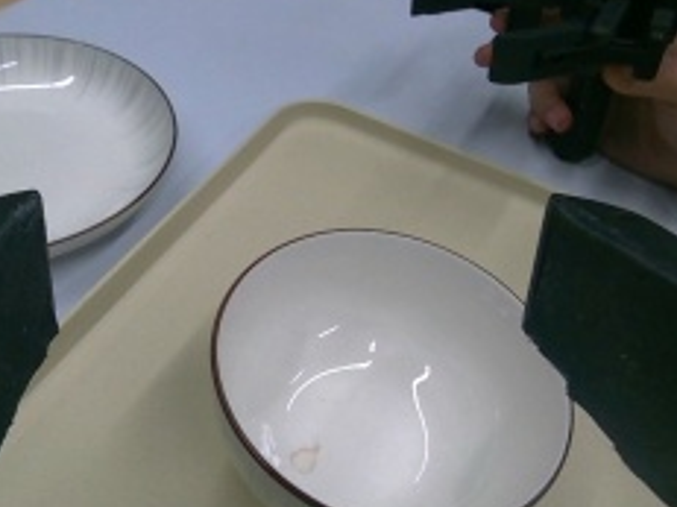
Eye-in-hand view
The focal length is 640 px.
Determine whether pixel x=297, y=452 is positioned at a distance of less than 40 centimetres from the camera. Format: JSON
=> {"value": true}
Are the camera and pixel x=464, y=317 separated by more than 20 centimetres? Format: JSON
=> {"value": true}
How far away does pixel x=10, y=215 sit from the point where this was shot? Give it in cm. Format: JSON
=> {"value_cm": 8.0}
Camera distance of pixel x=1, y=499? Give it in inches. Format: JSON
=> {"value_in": 8.3}
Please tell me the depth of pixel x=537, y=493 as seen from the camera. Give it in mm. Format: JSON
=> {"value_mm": 189}
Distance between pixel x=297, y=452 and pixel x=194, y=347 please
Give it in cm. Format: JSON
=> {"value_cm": 6.7}
